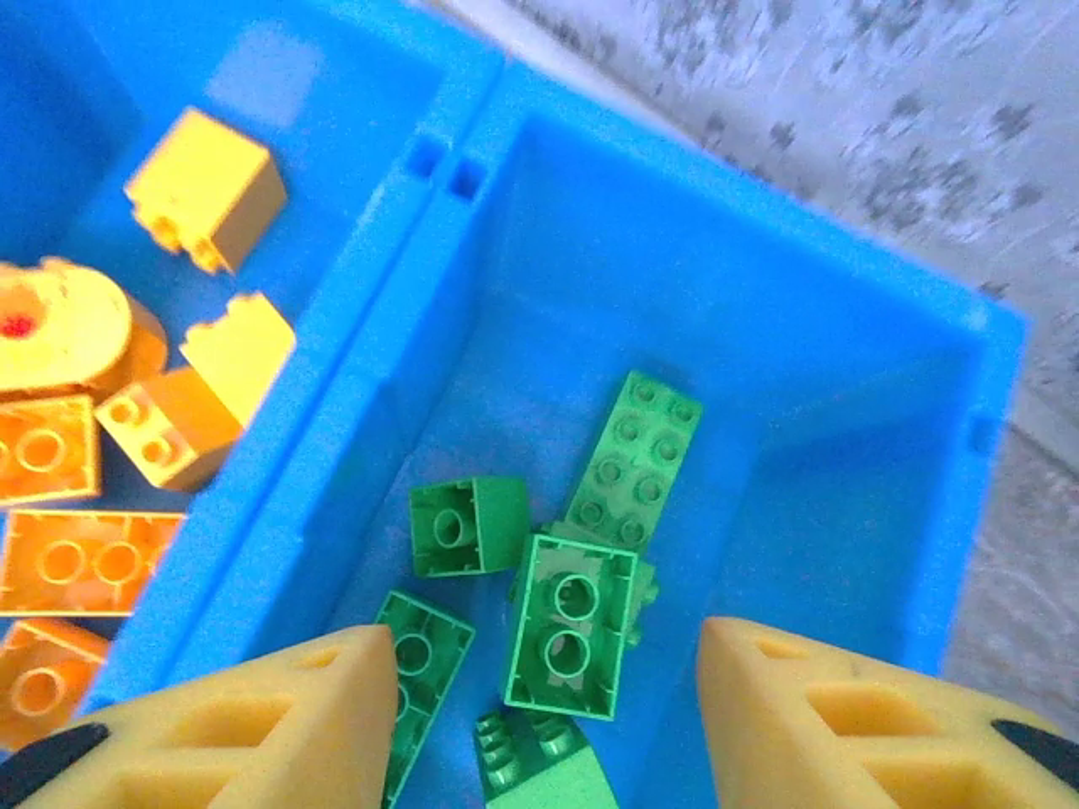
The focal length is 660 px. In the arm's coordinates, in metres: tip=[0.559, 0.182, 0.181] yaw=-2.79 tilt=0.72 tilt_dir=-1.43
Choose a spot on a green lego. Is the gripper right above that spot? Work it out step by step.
Green lego: pixel (469, 523)
Spot straight below the gripper: (474, 609)
Error right in the image: about -0.003 m
Error up in the image: about 0.029 m
Image right, in the arm's axes = (cos(yaw), sin(yaw)) = (cos(-2.79), sin(-2.79)) = (-0.939, -0.344)
Image up, in the arm's axes = (-sin(yaw), cos(yaw)) = (0.344, -0.939)
Move = error right * image right + error up * image up = -0.003 * (-0.939, -0.344) + 0.029 * (0.344, -0.939) = (0.013, -0.026) m
Target = tip + move = (0.559, 0.182) + (0.013, -0.026) = (0.572, 0.156) m
Length of the move = sqrt(0.013^2 + (-0.026)^2) = 0.029 m
Lined up (within 0.02 m)? 0.029 >= 0.02, so no
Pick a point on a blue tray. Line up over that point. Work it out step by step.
Blue tray: pixel (582, 251)
Spot straight below the gripper: (474, 609)
Error right in the image: about 0.029 m
Error up in the image: about 0.111 m
Image right, in the arm's axes = (cos(yaw), sin(yaw)) = (cos(-2.79), sin(-2.79)) = (-0.939, -0.344)
Image up, in the arm's axes = (-sin(yaw), cos(yaw)) = (0.344, -0.939)
Move = error right * image right + error up * image up = 0.029 * (-0.939, -0.344) + 0.111 * (0.344, -0.939) = (0.011, -0.114) m
Target = tip + move = (0.559, 0.182) + (0.011, -0.114) = (0.570, 0.068) m
Length of the move = sqrt(0.011^2 + (-0.114)^2) = 0.115 m
Lined up before the move (within 0.02 m)? 0.115 >= 0.02, so no
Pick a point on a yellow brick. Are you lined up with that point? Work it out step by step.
Yellow brick: pixel (208, 189)
Spot straight below the gripper: (474, 609)
Error right in the image: about -0.095 m
Error up in the image: about 0.140 m
Image right, in the arm's axes = (cos(yaw), sin(yaw)) = (cos(-2.79), sin(-2.79)) = (-0.939, -0.344)
Image up, in the arm's axes = (-sin(yaw), cos(yaw)) = (0.344, -0.939)
Move = error right * image right + error up * image up = -0.095 * (-0.939, -0.344) + 0.140 * (0.344, -0.939) = (0.137, -0.099) m
Target = tip + move = (0.559, 0.182) + (0.137, -0.099) = (0.696, 0.083) m
Length of the move = sqrt(0.137^2 + (-0.099)^2) = 0.169 m
Lined up (within 0.02 m)? 0.169 >= 0.02, so no
